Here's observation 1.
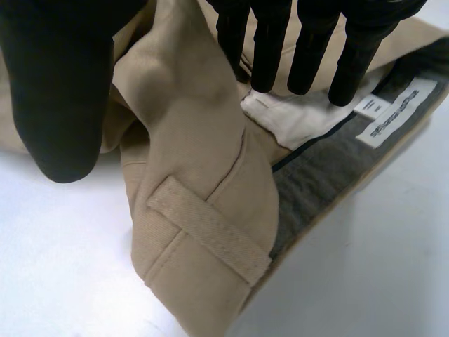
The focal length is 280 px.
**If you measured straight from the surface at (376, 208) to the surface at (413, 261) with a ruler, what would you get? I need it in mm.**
My estimate is 40 millimeters.

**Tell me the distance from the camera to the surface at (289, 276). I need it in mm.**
It's roughly 178 millimeters from the lens.

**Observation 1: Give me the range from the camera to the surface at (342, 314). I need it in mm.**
I'd estimate 166 millimeters.

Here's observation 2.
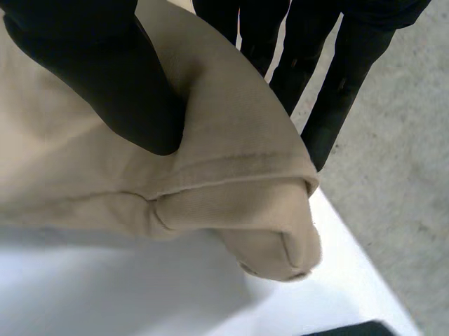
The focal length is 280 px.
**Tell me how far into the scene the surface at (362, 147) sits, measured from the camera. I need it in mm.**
Approximately 521 millimeters.

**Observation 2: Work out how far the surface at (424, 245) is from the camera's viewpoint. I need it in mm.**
Estimated at 469 millimeters.

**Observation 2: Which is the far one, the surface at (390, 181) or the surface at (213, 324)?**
That's the surface at (390, 181).

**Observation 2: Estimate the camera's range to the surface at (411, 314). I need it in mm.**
The depth is 484 millimeters.

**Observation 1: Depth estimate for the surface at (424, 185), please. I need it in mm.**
Maybe 203 millimeters.

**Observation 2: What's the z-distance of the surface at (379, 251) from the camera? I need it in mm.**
Around 509 millimeters.

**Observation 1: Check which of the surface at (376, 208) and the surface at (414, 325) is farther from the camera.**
That's the surface at (376, 208).

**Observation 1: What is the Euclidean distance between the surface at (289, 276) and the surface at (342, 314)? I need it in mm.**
About 37 millimeters, straight-line.

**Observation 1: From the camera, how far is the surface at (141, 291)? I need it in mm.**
178 millimeters, roughly.

